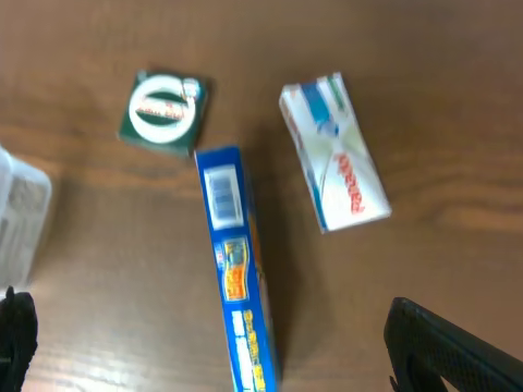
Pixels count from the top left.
**Question:** Would rotating the camera to the right push the green square packet at (x=161, y=109) further from the centre of view?
**Answer:** yes

**Question:** Taking the green square packet at (x=161, y=109) as zero, is the gripper's sideways error toward the camera's right or left?
**Answer:** right

